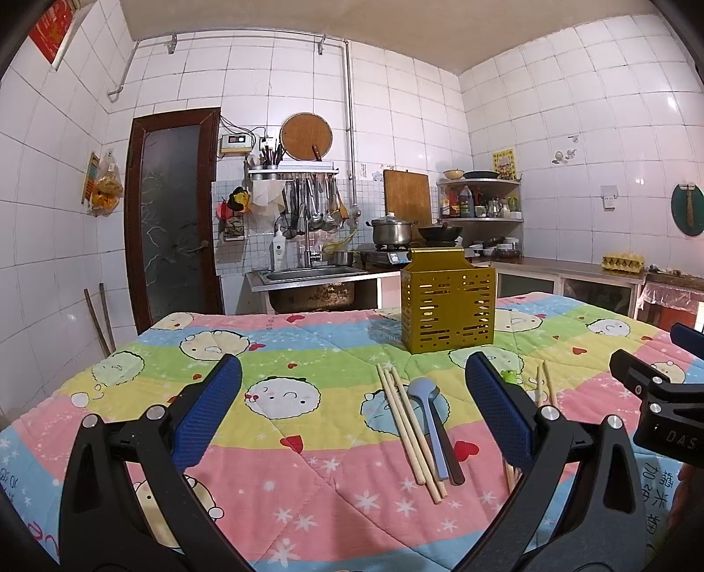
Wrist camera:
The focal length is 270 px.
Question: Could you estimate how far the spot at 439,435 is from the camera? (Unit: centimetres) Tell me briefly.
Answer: Looks like 21 centimeters.

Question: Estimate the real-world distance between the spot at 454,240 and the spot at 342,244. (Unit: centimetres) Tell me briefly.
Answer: My estimate is 78 centimeters.

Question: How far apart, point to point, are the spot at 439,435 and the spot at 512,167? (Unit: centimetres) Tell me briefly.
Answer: Somewhere around 246 centimeters.

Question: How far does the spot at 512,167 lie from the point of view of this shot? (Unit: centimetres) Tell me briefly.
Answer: 194 centimeters, roughly.

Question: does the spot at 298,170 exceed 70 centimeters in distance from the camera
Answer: Yes.

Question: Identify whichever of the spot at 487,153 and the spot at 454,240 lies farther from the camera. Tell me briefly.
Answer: The spot at 487,153, I'd say.

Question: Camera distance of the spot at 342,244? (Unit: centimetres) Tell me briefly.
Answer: Its depth is about 183 centimeters.

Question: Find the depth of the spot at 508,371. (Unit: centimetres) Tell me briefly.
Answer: Depth: 31 centimeters.

